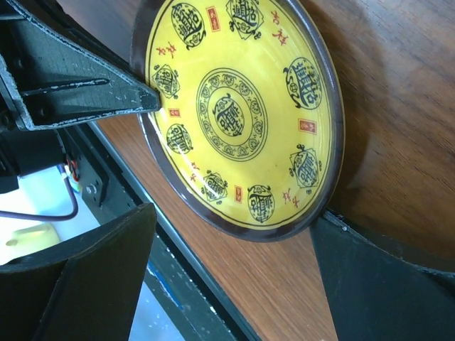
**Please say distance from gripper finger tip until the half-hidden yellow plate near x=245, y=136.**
Roughly 1.6 inches.

